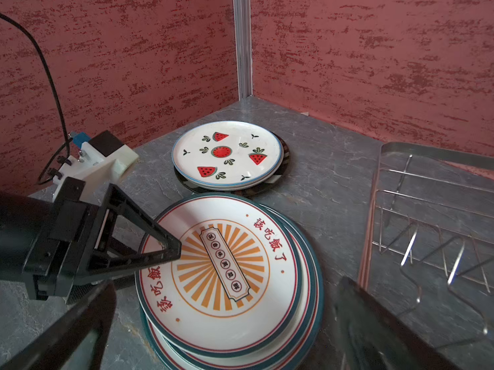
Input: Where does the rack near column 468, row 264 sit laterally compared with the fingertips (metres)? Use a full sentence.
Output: With respect to the gripper tips, the lateral displacement of the rack is 0.292 m right.
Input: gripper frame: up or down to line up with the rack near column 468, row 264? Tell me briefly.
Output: The gripper should go down.
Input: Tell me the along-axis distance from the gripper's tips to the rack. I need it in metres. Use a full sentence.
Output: Depth-wise, along the approach, the rack lies in front of the fingers by 0.121 m.
